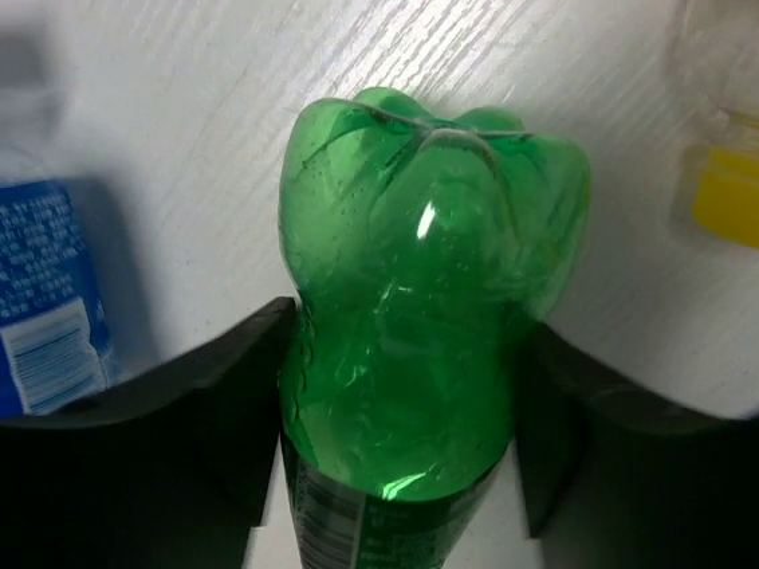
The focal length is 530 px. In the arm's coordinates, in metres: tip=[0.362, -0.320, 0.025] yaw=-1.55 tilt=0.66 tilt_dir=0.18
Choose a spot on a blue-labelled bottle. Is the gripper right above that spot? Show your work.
Blue-labelled bottle: pixel (40, 287)
Spot straight below the gripper: (400, 311)
Offset right in the image: about -0.090 m
Offset up in the image: about 0.011 m
Image right, in the arm's axes = (cos(yaw), sin(yaw)) = (cos(-1.55), sin(-1.55)) = (0.021, -1.000)
Image up, in the arm's axes = (-sin(yaw), cos(yaw)) = (1.000, 0.021)
Move = offset right * image right + offset up * image up = -0.090 * (0.021, -1.000) + 0.011 * (1.000, 0.021) = (0.009, 0.090) m
Target = tip + move = (0.362, -0.320) + (0.009, 0.090) = (0.371, -0.230) m
Distance to move = sqrt(0.009^2 + 0.090^2) = 0.090 m
Lined up (within 0.02 m)? 0.090 >= 0.02, so no
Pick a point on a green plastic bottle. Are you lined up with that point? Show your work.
Green plastic bottle: pixel (429, 261)
Spot straight below the gripper: (400, 311)
Offset right in the image: about 0.015 m
Offset up in the image: about 0.028 m
Image right, in the arm's axes = (cos(yaw), sin(yaw)) = (cos(-1.55), sin(-1.55)) = (0.021, -1.000)
Image up, in the arm's axes = (-sin(yaw), cos(yaw)) = (1.000, 0.021)
Move = offset right * image right + offset up * image up = 0.015 * (0.021, -1.000) + 0.028 * (1.000, 0.021) = (0.028, -0.014) m
Target = tip + move = (0.362, -0.320) + (0.028, -0.014) = (0.390, -0.334) m
Distance to move = sqrt(0.028^2 + (-0.014)^2) = 0.031 m
Lined up (within 0.02 m)? 0.031 >= 0.02, so no
